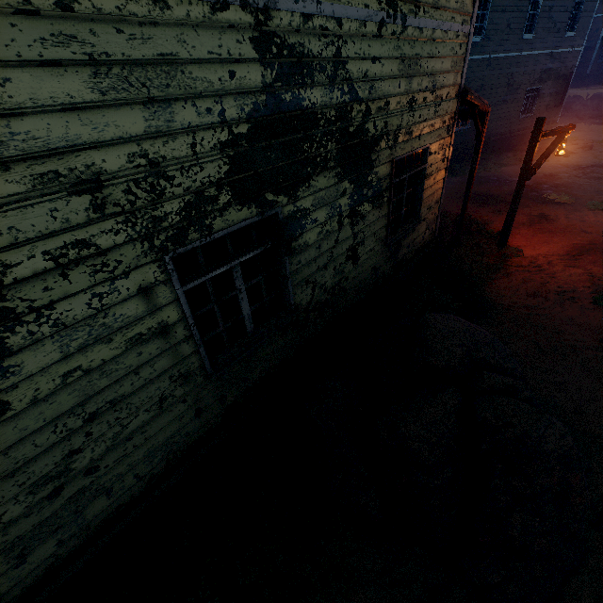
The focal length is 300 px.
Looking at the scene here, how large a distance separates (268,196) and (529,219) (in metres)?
11.4

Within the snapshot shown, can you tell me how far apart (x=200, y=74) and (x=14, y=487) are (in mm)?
3434

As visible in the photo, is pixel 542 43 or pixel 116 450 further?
pixel 542 43

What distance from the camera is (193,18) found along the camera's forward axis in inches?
84.5

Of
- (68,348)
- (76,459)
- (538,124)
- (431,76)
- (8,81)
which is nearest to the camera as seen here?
(8,81)

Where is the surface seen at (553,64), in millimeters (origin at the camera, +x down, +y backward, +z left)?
(-14307, -18203, -15217)

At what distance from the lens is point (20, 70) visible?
5.36 ft

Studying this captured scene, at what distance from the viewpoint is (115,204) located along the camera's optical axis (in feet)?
7.08

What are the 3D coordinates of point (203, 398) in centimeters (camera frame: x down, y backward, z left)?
(111, -346, 113)

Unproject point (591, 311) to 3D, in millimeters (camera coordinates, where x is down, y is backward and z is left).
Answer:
(213, -6488, -6235)

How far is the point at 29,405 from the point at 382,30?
5.24 metres

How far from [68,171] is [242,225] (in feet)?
4.68

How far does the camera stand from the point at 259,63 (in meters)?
2.65

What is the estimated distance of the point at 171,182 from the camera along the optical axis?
2.40m

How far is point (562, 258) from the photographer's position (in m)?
8.29

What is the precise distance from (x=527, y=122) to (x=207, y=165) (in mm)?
25145

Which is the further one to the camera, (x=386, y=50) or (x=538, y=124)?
(x=538, y=124)

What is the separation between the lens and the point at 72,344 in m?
2.25

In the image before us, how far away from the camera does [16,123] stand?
1.69m

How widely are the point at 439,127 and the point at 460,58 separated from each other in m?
1.18

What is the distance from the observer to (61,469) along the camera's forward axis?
2.50 metres

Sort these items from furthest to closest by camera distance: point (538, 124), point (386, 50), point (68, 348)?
point (538, 124) > point (386, 50) > point (68, 348)

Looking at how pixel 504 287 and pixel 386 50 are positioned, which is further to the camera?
pixel 504 287
